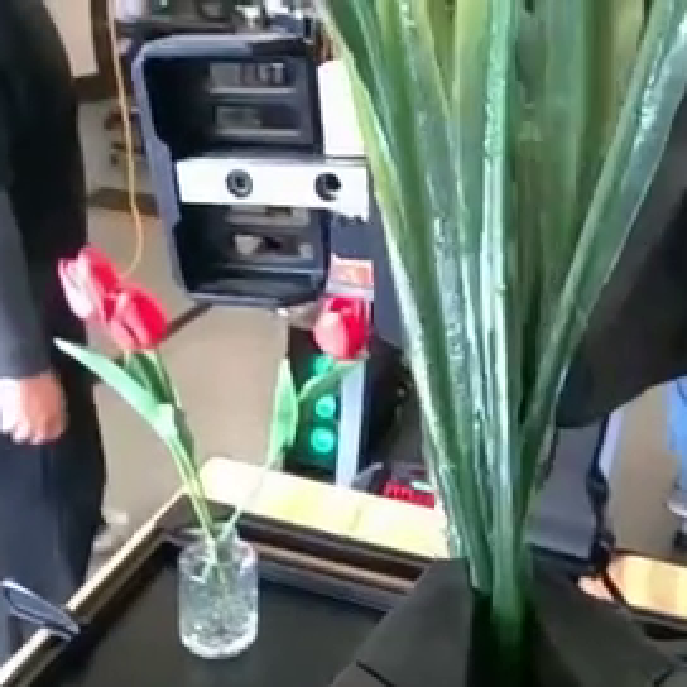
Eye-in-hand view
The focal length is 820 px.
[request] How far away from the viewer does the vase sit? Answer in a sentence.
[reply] Seen from the camera, the vase lies at a depth of 66.1 cm.
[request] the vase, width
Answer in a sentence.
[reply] In reality, the vase is 6.3 cm wide.
